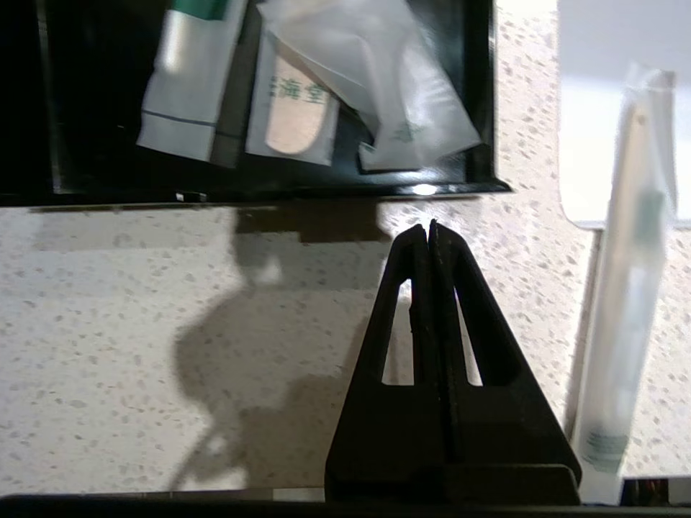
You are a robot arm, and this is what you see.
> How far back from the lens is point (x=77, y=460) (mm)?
242 millimetres.
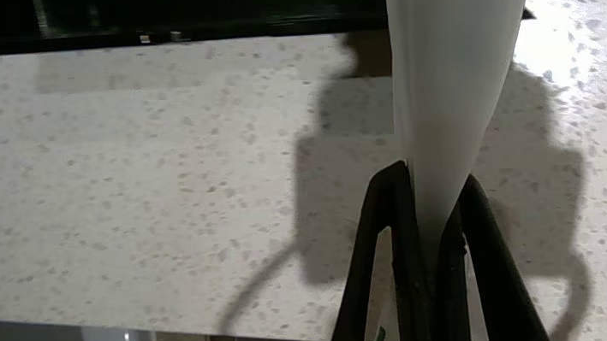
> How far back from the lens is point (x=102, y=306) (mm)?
297 millimetres.
